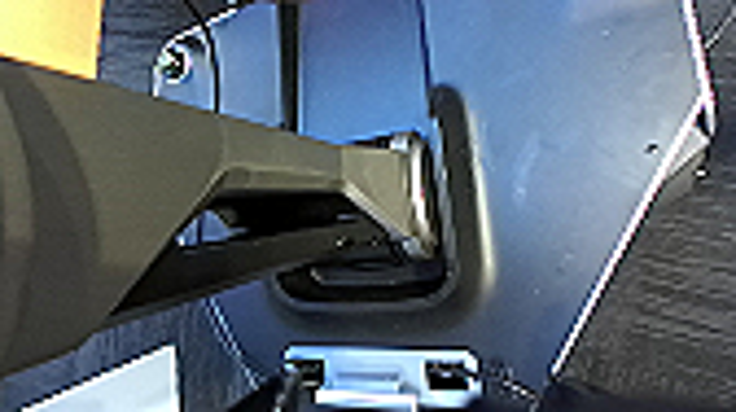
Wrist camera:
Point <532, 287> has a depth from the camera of 370 mm.
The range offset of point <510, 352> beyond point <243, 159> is 200 mm.
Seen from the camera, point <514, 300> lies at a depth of 375 mm.
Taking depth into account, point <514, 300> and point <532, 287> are 21 mm apart.
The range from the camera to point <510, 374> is 372 mm.
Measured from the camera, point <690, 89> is 331 mm away.
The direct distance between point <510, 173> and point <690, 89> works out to 161 mm.
